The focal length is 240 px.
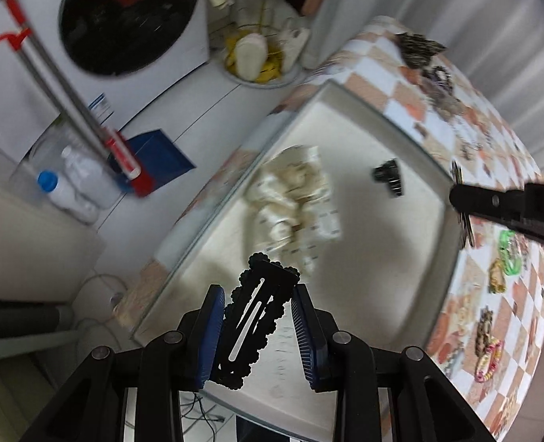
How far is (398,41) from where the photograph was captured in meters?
0.342

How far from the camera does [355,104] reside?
0.227m

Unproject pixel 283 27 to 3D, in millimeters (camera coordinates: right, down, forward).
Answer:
(64, -865, 842)

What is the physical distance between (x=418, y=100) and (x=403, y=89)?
0.029 meters

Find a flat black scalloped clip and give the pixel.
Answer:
[255, 324]

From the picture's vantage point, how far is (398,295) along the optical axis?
0.669 ft

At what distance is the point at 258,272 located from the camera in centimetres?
12.0

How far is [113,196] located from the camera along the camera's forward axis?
68.5 cm

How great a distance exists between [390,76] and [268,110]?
69.4 cm

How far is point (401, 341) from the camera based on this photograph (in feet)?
0.625

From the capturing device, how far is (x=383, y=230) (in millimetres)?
218

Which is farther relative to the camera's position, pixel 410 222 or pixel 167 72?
pixel 167 72

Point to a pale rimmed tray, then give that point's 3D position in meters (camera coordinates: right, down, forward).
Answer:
(370, 259), at (0.090, 0.034, 0.207)

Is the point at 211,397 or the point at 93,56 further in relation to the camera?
the point at 93,56

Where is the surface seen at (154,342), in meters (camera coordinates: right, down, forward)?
(-0.039, 0.040, 0.067)

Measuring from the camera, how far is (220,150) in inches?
33.15

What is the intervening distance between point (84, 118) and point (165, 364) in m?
0.623

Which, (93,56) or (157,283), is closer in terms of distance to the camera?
(157,283)

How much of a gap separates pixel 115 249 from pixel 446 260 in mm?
848
